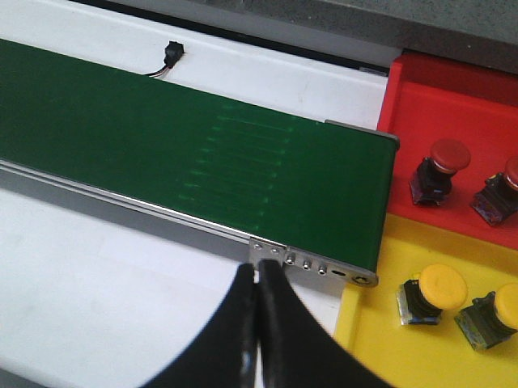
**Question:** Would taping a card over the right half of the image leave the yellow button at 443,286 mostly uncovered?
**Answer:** no

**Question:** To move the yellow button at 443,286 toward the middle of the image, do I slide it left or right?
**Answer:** left

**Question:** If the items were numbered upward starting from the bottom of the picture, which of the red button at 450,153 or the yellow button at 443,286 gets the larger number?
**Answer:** the red button

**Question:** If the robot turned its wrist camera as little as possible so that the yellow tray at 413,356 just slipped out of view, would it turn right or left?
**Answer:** left

